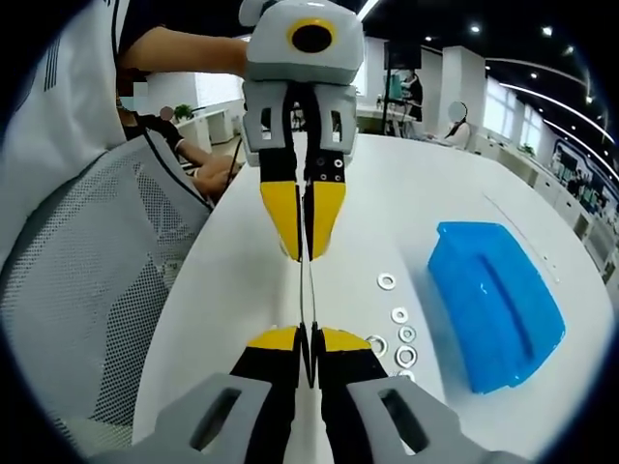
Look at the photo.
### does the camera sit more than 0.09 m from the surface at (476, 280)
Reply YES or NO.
YES.

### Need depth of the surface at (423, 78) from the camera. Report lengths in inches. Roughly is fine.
116 in.

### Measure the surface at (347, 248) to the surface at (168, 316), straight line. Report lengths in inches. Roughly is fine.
8 in.

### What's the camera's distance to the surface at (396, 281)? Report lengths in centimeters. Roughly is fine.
19 cm.

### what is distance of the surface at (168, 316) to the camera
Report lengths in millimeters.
148 mm.

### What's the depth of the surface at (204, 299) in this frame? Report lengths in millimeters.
168 mm.

